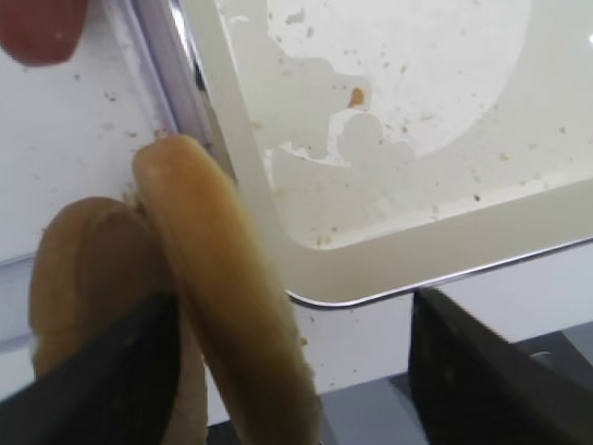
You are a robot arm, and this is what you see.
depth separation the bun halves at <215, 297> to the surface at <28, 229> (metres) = 0.085
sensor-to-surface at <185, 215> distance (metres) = 0.107
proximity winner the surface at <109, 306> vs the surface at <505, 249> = surface at <109, 306>
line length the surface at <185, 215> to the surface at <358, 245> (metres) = 0.105
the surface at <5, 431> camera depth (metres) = 0.066
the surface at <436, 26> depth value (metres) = 0.171
